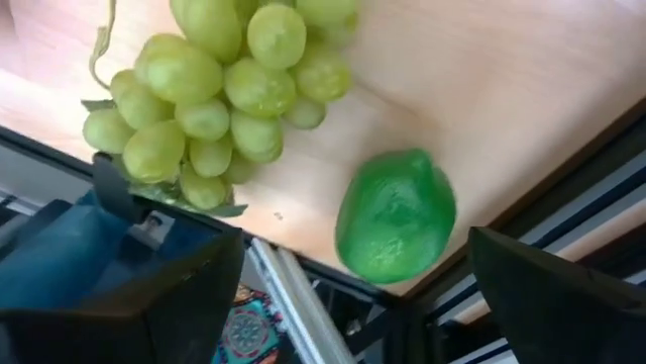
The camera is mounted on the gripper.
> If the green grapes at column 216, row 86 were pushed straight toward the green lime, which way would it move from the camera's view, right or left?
right
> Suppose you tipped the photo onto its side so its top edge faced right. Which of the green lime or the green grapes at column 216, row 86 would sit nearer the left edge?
the green lime
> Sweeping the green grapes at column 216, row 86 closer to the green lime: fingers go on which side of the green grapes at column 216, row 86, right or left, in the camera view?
left
